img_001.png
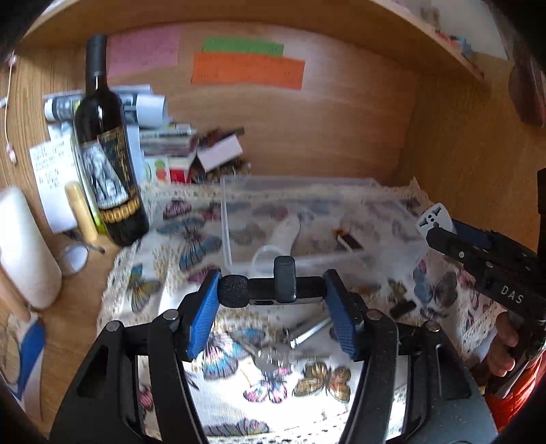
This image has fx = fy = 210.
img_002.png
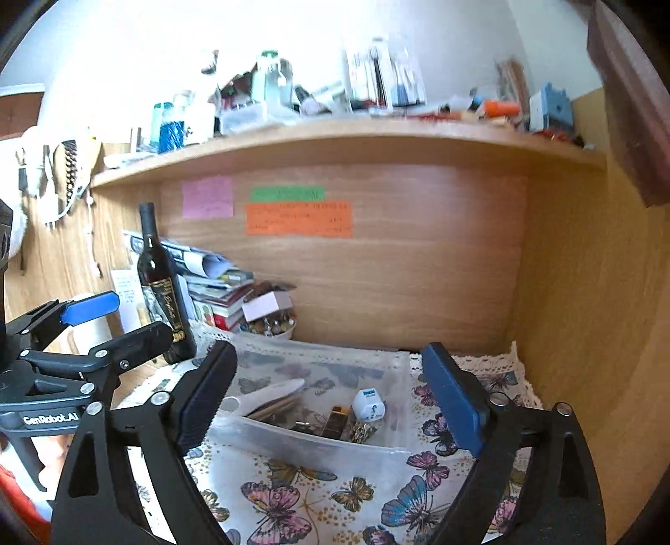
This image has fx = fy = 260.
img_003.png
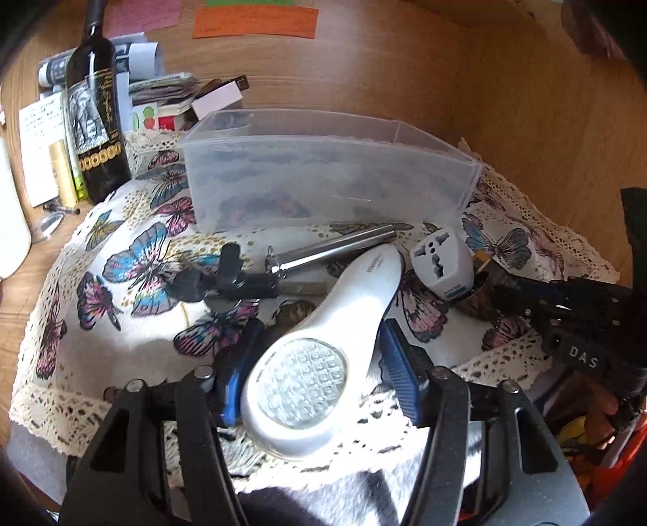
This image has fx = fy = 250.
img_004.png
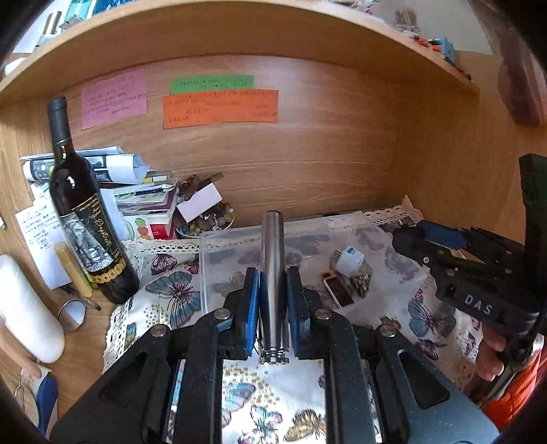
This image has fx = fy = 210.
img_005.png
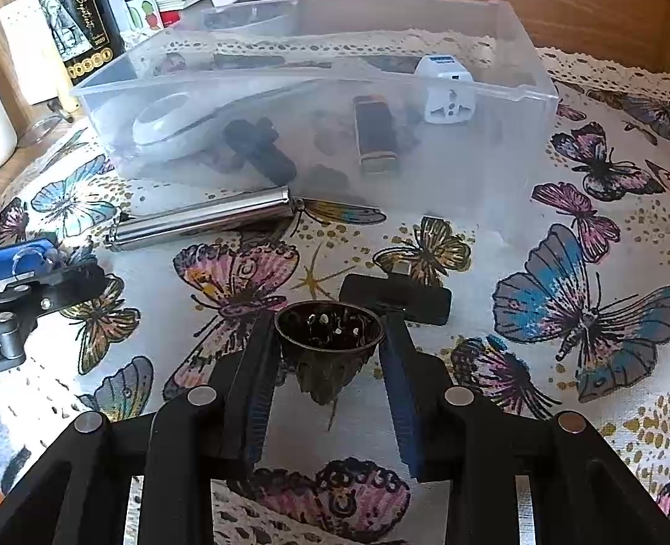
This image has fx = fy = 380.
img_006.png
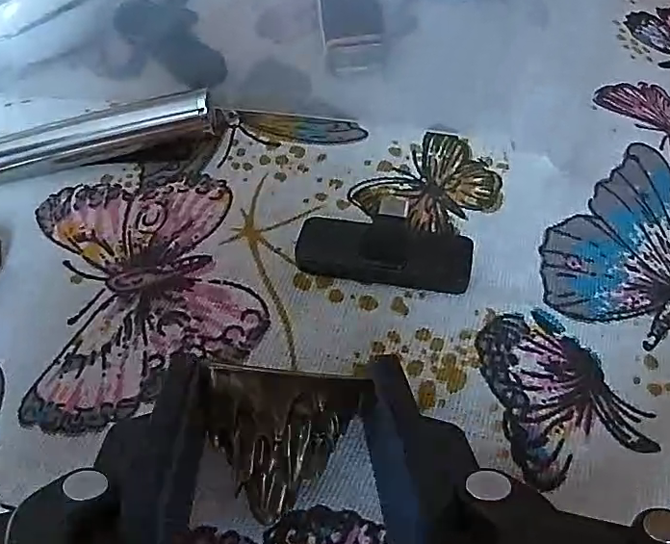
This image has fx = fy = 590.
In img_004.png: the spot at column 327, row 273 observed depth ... 11.7 in
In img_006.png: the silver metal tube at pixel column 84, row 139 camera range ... 6.7 in
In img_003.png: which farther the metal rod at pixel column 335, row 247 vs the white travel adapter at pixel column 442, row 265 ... the metal rod
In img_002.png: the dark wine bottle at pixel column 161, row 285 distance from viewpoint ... 14.0 in
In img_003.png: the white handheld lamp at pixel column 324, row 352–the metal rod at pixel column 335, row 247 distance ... 3.6 in
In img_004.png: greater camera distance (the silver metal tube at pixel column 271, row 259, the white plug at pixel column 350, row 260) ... the white plug
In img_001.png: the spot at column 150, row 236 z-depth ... 9.9 in
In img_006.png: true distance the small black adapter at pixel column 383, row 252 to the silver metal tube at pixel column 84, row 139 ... 3.9 in
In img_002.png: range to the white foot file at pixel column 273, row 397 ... 12.3 in
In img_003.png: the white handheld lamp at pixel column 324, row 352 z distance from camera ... 3.4 in
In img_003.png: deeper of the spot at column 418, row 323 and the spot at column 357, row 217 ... the spot at column 357, row 217
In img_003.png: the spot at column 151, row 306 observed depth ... 4.7 in
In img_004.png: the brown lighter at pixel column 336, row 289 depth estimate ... 10.6 in
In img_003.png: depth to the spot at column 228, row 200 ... 6.4 in
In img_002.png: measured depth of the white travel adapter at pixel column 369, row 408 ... 11.1 in
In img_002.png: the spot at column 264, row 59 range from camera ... 12.2 in
